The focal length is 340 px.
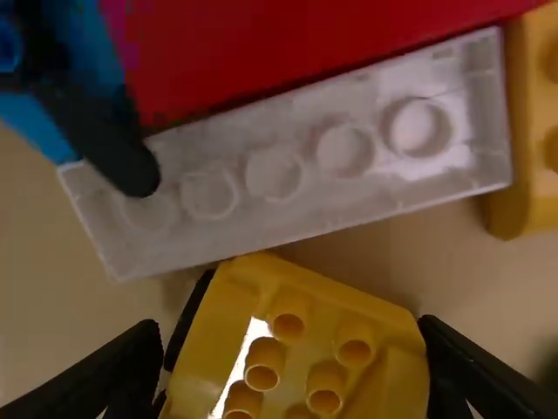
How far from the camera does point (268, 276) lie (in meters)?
0.080

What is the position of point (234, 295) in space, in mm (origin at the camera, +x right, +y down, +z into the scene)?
(-12, 19, 79)

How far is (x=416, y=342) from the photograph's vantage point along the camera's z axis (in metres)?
0.081

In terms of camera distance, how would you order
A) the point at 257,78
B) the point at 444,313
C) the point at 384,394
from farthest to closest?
the point at 444,313 > the point at 384,394 > the point at 257,78

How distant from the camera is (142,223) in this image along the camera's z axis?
8.2 cm

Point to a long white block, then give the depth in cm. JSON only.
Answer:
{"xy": [314, 153], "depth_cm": 7.3}

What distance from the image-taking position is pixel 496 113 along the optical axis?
0.218ft

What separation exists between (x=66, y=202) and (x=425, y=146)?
9.4 centimetres

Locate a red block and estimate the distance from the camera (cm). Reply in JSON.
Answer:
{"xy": [305, 44], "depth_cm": 5.0}

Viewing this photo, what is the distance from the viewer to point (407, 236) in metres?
0.091

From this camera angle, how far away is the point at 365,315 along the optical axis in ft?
0.263

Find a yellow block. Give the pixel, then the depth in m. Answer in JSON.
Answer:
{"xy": [288, 301], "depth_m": 0.078}

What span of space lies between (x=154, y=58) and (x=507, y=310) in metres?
0.108

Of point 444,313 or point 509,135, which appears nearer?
point 509,135

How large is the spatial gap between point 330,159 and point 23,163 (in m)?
0.083

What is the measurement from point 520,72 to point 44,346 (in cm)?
15.1

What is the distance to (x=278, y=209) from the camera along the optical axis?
0.079m

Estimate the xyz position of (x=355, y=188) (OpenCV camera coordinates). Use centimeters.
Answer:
(1.5, -0.5, 7.5)

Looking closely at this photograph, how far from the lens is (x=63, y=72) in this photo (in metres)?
0.062

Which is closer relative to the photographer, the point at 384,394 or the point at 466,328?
the point at 384,394
